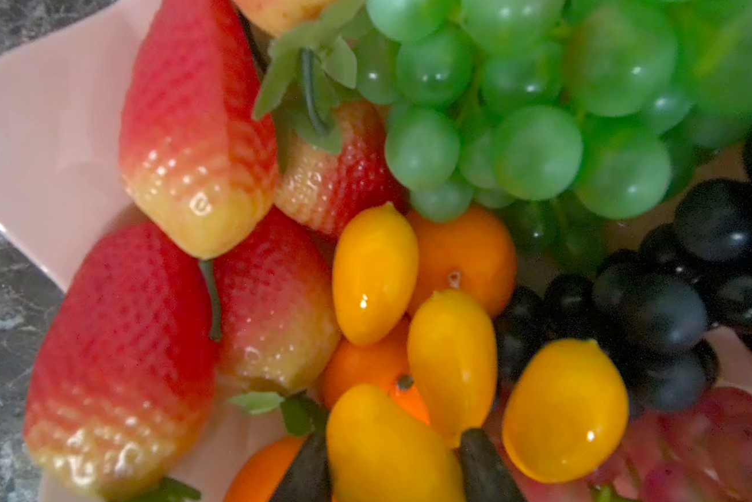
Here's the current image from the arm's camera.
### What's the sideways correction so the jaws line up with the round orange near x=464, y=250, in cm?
Right by 2.2 centimetres

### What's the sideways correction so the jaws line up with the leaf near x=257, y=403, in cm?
Left by 3.8 centimetres

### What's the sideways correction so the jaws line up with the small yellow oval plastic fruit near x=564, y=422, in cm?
Right by 4.2 centimetres

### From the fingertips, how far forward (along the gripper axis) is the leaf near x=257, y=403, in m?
About 0.016 metres

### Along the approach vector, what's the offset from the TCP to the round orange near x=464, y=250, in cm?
About 4.0 centimetres

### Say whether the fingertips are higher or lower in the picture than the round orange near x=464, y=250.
Lower

